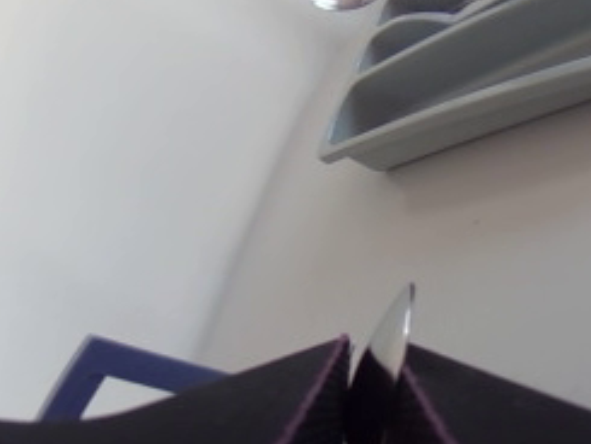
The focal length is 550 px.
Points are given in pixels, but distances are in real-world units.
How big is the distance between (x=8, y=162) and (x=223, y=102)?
31.5 centimetres

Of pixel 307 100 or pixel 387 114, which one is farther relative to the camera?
pixel 307 100

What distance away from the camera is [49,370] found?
618mm

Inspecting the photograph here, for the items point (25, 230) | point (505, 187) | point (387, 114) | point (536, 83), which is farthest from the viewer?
point (25, 230)

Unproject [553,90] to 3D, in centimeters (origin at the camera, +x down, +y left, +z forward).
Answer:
(-7.6, -14.8, 28.4)

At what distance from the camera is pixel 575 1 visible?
0.306 meters

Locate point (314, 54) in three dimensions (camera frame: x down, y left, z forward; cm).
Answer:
(-27.1, -2.8, 85.6)

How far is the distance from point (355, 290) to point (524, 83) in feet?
0.728

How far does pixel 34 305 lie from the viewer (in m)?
0.623

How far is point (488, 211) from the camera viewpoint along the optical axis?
1.135 feet

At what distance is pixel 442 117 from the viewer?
1.167ft

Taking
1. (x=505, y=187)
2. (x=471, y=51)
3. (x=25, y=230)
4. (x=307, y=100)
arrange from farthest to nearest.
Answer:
1. (x=307, y=100)
2. (x=25, y=230)
3. (x=471, y=51)
4. (x=505, y=187)

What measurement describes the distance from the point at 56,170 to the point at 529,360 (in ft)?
1.962

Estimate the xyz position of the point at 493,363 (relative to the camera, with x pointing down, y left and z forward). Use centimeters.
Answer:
(7.9, -10.8, 28.2)

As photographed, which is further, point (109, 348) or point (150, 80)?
point (150, 80)

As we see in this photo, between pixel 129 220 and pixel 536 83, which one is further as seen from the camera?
pixel 129 220

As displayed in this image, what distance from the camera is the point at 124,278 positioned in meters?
0.680

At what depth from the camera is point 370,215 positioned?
1.574 ft

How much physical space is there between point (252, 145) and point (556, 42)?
0.507m

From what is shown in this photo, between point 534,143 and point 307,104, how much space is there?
0.505 m

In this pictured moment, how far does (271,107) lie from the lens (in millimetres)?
808

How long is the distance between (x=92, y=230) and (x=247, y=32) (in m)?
0.377

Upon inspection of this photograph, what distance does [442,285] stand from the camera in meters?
0.352
